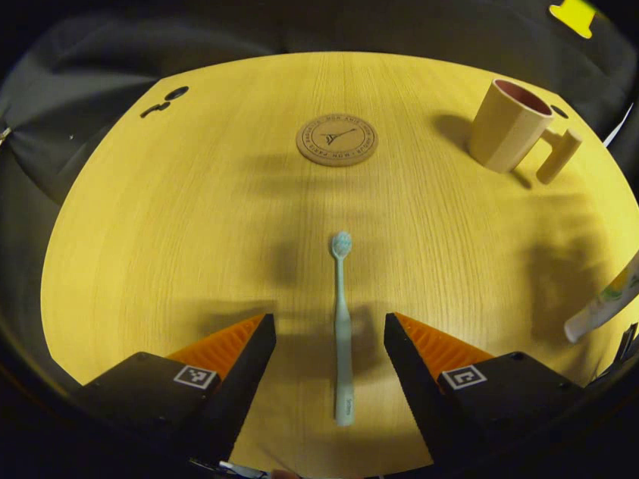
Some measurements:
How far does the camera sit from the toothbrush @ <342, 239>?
It's 20.3 cm away.

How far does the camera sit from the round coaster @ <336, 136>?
It's 27.3 cm away.

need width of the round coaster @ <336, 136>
I'd say 9.4 cm.

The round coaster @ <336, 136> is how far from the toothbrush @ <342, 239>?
Roughly 14.5 cm in a straight line.

